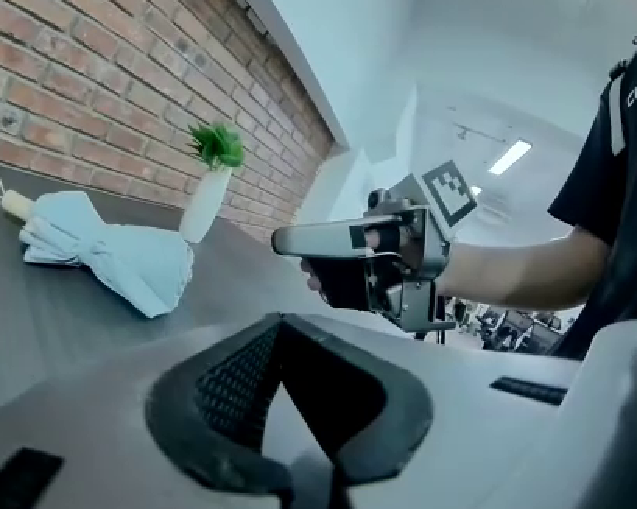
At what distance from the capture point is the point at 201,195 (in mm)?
493

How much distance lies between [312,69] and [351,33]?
37.6cm

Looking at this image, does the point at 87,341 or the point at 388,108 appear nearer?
the point at 87,341

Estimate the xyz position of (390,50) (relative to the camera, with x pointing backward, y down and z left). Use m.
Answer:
(-1.241, -1.369, -0.559)

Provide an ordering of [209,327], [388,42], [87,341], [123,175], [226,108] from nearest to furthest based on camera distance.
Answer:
[87,341] < [209,327] < [123,175] < [226,108] < [388,42]

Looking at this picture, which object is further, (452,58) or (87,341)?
(452,58)

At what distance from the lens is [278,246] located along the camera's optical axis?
0.550 feet

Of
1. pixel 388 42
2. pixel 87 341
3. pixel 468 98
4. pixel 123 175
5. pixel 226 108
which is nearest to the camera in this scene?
pixel 87 341

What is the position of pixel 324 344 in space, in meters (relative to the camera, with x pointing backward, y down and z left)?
(-0.088, 0.033, -0.003)

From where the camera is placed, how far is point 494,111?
4.381 ft

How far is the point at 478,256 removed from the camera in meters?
0.22

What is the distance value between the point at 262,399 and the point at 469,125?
13.344 feet

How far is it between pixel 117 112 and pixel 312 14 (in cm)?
70.3

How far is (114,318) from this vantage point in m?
0.21

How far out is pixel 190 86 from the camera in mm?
489

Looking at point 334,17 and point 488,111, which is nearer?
point 334,17

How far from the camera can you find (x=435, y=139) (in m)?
3.36

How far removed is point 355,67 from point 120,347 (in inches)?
53.91

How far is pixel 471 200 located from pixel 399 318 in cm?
12.7

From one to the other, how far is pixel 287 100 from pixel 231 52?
37.5cm

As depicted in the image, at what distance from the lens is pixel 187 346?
25.2 cm

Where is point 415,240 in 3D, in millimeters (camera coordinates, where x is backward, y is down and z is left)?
(-197, -10, -82)

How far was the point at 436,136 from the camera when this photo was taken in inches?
129.99
